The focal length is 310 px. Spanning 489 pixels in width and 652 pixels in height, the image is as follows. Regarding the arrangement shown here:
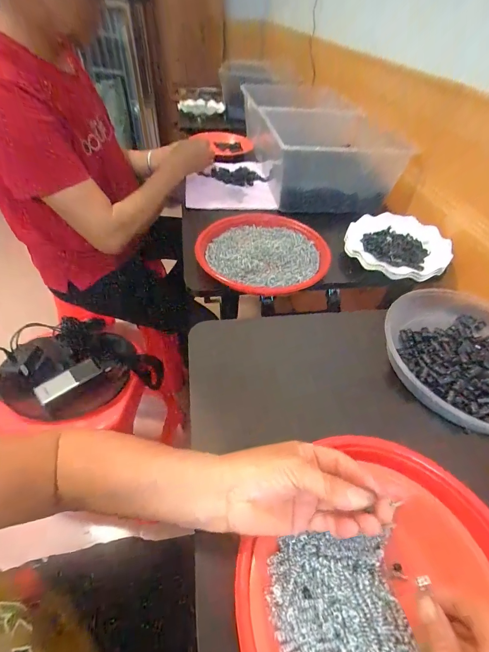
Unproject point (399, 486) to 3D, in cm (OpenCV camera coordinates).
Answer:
(14.8, 15.4, 29.8)

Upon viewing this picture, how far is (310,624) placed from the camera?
0.765ft

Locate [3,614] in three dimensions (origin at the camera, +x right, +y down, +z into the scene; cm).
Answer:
(-16.3, 19.5, 21.0)

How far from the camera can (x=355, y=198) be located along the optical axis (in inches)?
28.64

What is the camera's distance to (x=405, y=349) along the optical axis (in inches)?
17.16

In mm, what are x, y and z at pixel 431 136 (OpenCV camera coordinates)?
(374, -380, 621)

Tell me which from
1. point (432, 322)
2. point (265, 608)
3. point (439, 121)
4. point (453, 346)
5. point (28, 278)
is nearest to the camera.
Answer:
point (265, 608)

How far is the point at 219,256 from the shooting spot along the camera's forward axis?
57.8cm

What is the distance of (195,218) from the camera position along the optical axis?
0.649m

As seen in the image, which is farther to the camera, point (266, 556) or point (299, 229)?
point (299, 229)

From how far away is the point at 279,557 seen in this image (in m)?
0.258

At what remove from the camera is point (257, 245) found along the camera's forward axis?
598 millimetres

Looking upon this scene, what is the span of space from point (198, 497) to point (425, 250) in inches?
23.08

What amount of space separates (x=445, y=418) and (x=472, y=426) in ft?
0.088

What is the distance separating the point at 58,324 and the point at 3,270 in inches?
6.01

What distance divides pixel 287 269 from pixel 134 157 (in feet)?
1.944

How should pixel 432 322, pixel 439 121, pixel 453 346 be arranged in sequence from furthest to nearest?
pixel 439 121, pixel 432 322, pixel 453 346

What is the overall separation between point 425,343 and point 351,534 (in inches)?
12.11

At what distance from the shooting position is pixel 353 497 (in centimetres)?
22.0

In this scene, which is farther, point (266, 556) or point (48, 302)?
point (48, 302)

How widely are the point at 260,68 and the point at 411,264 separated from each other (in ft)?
3.390

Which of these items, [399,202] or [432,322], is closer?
[432,322]

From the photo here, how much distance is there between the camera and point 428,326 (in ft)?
1.592
